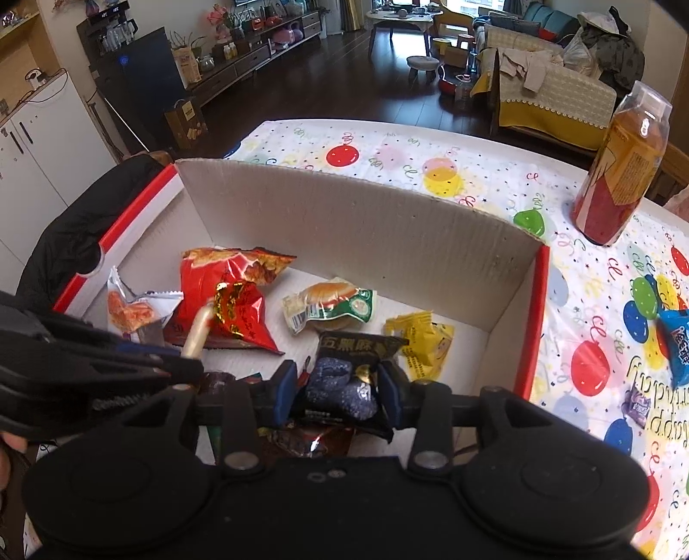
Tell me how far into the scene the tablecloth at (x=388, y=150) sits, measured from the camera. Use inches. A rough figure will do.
That's 15 inches.

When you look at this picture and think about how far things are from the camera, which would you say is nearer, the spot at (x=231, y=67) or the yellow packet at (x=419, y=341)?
The yellow packet at (x=419, y=341) is closest.

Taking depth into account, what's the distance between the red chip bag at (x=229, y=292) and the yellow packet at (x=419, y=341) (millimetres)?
Close to 131 millimetres.

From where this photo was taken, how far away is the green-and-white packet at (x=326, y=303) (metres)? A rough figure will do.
Its depth is about 0.22 metres.

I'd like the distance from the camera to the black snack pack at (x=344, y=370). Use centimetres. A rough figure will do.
Approximately 13 centimetres.

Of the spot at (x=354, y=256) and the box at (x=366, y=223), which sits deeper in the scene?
The spot at (x=354, y=256) is deeper.

